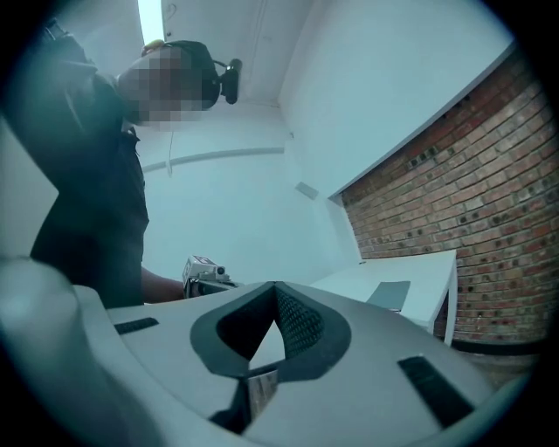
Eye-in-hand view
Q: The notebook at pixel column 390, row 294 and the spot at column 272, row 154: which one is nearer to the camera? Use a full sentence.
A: Measured from the camera, the closer of the notebook at pixel column 390, row 294 and the spot at column 272, row 154 is the notebook at pixel column 390, row 294.
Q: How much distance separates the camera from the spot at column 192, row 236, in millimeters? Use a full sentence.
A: Measured from the camera, the spot at column 192, row 236 is 1026 mm away.
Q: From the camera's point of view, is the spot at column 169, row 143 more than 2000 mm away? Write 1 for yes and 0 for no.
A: 0
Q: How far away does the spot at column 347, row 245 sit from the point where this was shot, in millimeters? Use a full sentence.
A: Measured from the camera, the spot at column 347, row 245 is 1126 mm away.
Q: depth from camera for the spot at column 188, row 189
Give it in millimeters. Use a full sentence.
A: The z-distance from the camera to the spot at column 188, row 189 is 1134 mm.
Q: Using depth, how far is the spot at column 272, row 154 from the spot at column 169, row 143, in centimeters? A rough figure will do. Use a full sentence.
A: The actual distance between the spot at column 272, row 154 and the spot at column 169, row 143 is close to 128 cm.
